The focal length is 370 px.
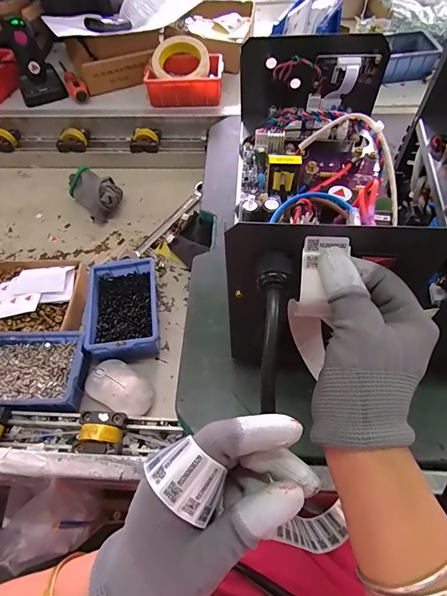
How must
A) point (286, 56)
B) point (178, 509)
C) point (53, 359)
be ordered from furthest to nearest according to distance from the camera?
point (53, 359) → point (286, 56) → point (178, 509)

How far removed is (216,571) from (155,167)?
0.697 metres

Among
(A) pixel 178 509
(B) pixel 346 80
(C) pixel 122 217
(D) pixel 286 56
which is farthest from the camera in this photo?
(C) pixel 122 217

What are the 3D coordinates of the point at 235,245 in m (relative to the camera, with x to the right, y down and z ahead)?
(0.009, -0.038, 0.265)

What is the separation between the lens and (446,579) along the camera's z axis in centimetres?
18.6

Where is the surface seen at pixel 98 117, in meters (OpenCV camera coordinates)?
(-0.253, -0.365, 0.751)

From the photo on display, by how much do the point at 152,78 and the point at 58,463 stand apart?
671mm

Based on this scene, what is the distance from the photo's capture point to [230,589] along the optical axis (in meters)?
0.404

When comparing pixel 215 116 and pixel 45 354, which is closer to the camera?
pixel 45 354

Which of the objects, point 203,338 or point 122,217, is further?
point 122,217

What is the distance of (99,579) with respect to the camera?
0.662 feet

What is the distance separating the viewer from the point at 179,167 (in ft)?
2.440

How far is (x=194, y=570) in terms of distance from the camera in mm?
177

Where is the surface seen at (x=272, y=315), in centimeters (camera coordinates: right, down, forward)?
(3.2, 1.1, 24.4)

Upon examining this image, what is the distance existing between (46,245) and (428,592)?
68.3cm

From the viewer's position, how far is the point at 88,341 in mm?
492

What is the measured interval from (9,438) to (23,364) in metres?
0.094

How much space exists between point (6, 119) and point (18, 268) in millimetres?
375

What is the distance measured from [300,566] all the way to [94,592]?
337 millimetres

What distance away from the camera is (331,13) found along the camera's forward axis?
2.360 ft

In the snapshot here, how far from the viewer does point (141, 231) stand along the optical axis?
0.672 metres

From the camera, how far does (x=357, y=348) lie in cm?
20.5
